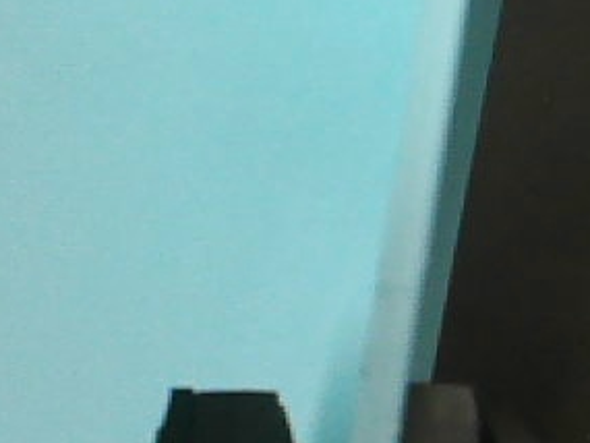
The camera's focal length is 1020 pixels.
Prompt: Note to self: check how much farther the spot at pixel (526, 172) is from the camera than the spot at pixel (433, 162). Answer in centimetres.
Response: 40.3 centimetres

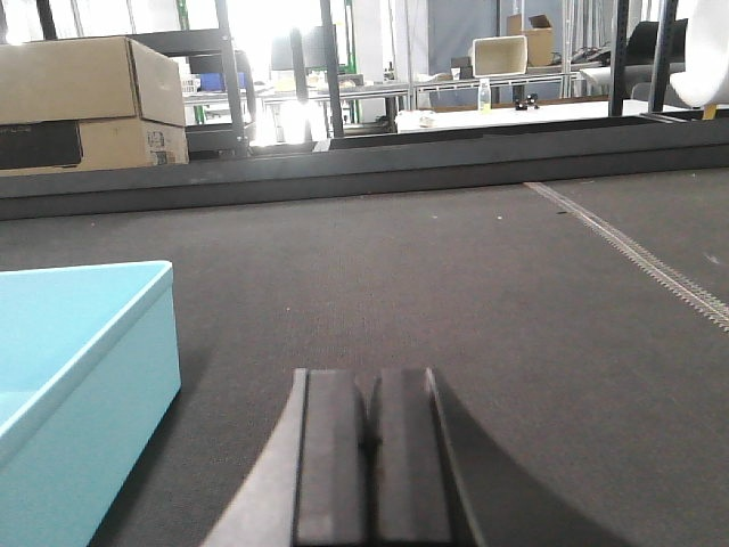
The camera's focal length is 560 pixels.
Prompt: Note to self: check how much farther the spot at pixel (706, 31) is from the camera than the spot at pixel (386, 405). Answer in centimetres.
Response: 135.9 centimetres

